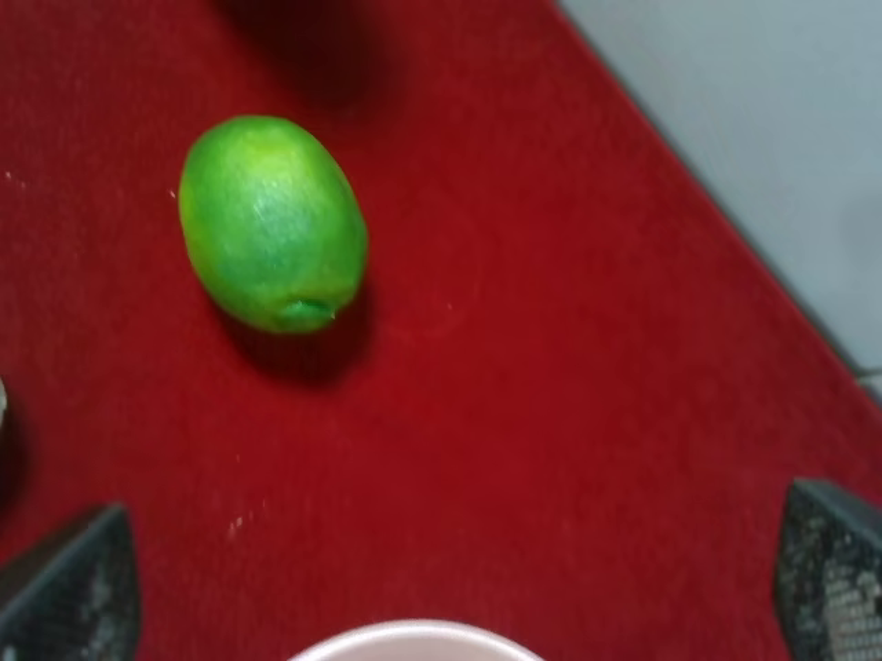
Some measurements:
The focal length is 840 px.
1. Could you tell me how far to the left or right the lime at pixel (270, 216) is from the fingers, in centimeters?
Measured sideways from the fingers, the position of the lime at pixel (270, 216) is 5.5 cm to the left.
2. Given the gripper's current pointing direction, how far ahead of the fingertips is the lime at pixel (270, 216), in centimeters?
To be level with the lime at pixel (270, 216), the gripper must still advance 17.4 cm.
